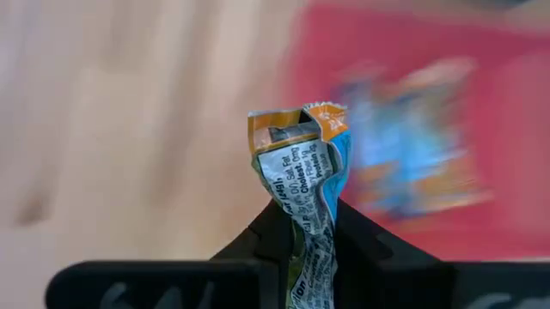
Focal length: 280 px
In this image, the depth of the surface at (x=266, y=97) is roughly 9 inches.
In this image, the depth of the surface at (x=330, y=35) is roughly 9 inches.
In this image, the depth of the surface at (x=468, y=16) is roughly 10 inches.
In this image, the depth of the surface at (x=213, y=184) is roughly 9 inches.
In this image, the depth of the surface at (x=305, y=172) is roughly 3 inches.
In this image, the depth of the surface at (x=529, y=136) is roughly 10 inches.
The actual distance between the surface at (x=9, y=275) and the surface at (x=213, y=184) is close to 6 inches.
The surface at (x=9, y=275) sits 8 inches from the camera.
